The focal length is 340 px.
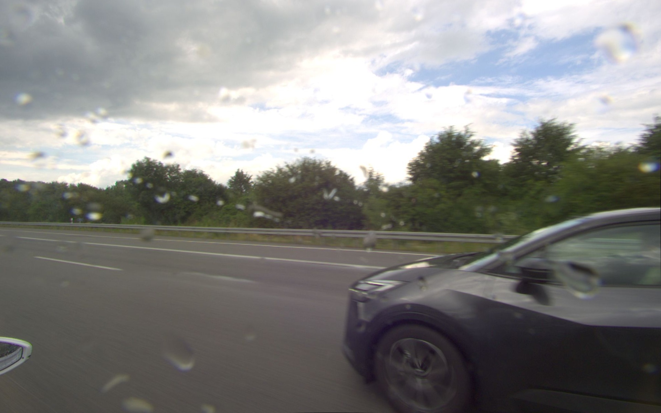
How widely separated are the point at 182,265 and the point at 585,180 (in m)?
23.3

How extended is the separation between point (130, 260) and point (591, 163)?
2569 cm

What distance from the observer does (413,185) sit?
30.3 meters

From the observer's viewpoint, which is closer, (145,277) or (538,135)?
(145,277)

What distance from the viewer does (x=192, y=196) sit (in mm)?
45525

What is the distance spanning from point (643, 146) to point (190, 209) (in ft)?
150

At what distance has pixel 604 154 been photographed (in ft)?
74.7

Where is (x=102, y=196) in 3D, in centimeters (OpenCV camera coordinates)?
(-4118, -280, 6095)

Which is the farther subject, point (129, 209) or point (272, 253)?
point (129, 209)

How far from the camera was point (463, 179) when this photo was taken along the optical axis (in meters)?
32.5

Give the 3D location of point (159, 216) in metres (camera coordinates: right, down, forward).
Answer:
(-23.01, 0.52, 45.45)

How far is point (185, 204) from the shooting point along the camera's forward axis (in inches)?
1740

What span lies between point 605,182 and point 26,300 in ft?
87.4

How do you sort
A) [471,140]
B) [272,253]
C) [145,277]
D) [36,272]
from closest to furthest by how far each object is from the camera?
[145,277]
[36,272]
[272,253]
[471,140]

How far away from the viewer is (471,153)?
28.0 meters

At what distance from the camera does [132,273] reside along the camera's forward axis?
8858mm

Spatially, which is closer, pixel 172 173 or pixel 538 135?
pixel 538 135

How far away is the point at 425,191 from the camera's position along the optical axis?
27.6 meters

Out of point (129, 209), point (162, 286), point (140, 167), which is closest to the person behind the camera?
point (162, 286)

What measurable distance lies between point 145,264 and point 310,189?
22.1 metres

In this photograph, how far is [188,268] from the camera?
9487 millimetres

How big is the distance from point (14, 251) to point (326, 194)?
70.0 ft

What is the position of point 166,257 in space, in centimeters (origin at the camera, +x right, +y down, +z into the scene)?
(-585, 153, 1205)
